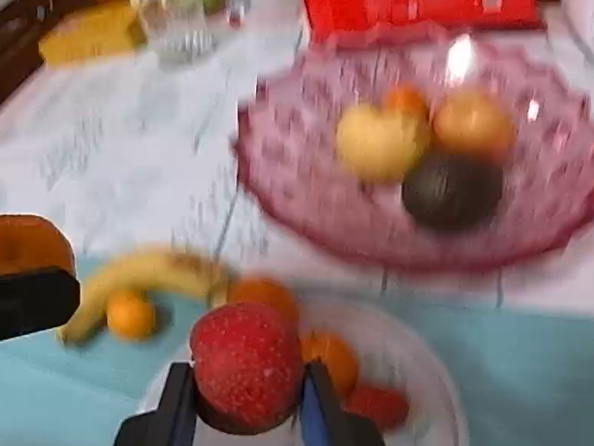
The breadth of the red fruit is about 2.6 centimeters.
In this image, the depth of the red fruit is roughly 10.5 centimeters.
